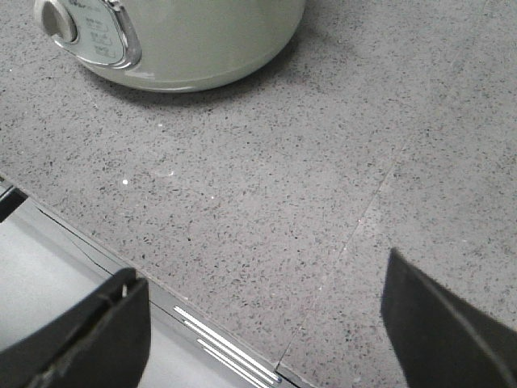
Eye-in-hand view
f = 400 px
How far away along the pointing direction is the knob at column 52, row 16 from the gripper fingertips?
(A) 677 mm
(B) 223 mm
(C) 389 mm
B
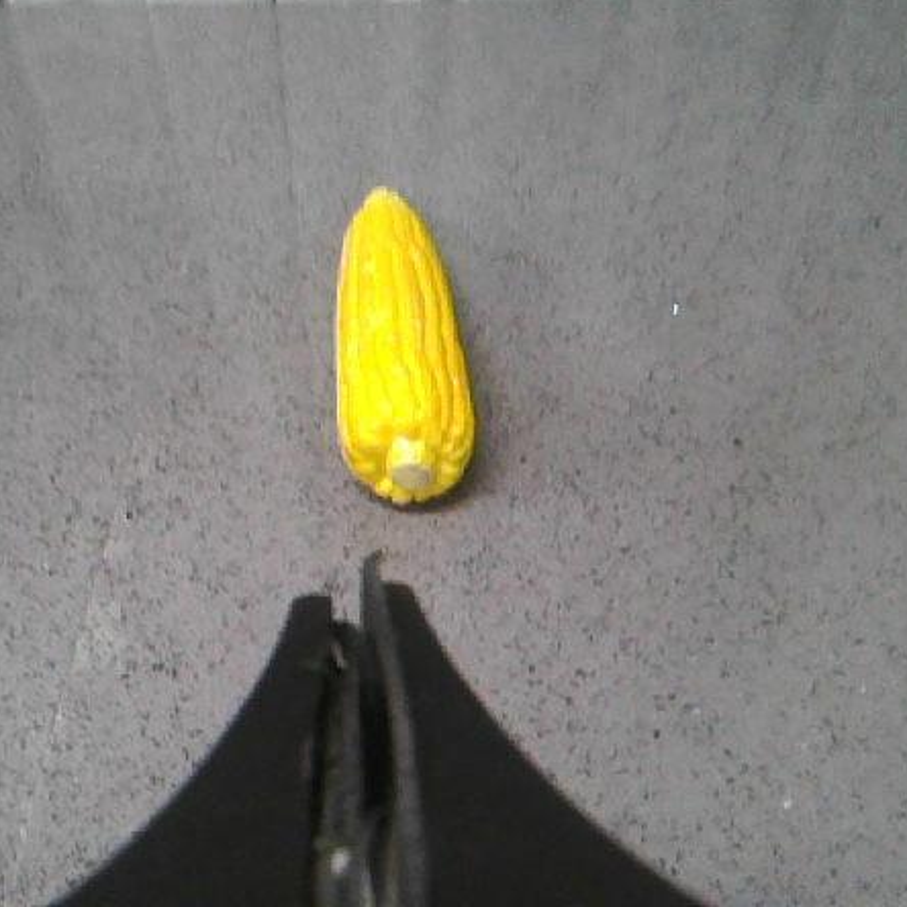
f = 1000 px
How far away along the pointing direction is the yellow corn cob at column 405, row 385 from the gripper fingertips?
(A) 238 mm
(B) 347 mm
A
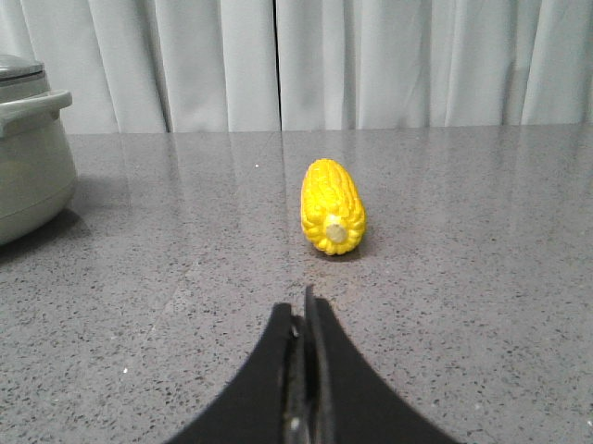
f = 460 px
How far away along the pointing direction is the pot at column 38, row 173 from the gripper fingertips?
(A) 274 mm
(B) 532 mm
A
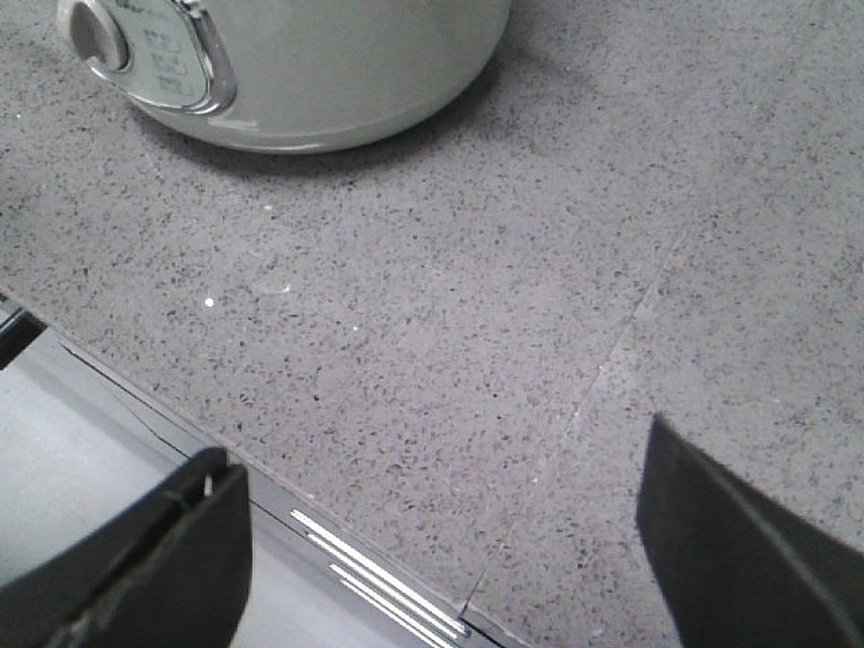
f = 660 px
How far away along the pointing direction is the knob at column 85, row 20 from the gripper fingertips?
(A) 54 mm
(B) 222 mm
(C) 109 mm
B
